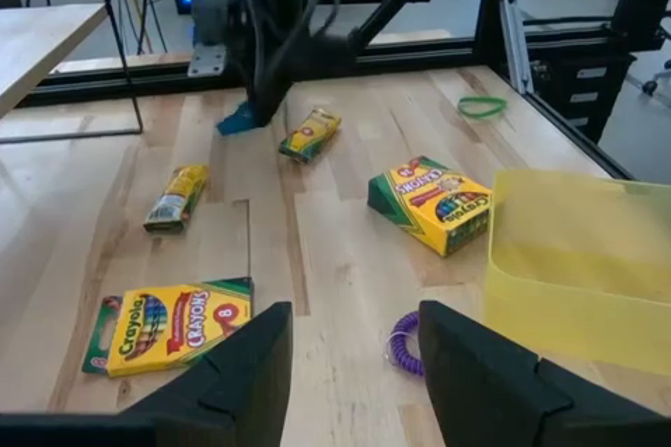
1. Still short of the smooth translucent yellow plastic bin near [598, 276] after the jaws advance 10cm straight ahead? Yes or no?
yes
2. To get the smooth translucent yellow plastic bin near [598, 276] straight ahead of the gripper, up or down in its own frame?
down
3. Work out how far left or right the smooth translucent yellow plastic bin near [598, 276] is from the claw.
21.1cm to the right
